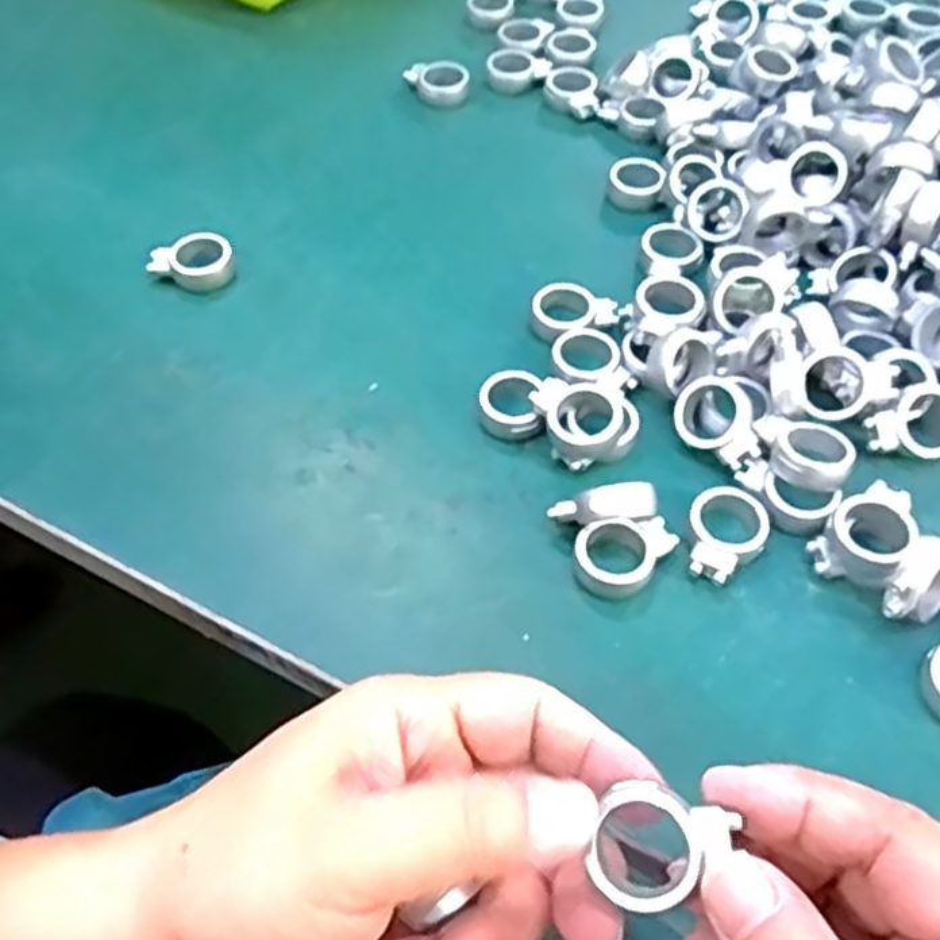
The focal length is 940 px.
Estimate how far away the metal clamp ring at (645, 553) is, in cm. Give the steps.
Edges: (573, 543), (678, 543)
Physical size ≈ 3.4 cm
Apparent size = 678 - 573 = 105 px
Depth = focal length · physical size / apparent size = 940 · 3.4 / 105 = 30.4 cm
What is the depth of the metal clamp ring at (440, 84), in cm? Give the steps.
Edges: (402, 75), (469, 75)
Physical size ≈ 3.4 cm
Apparent size = 469 - 402 = 67 px
Depth = focal length · physical size / apparent size = 940 · 3.4 / 67 = 47.7 cm
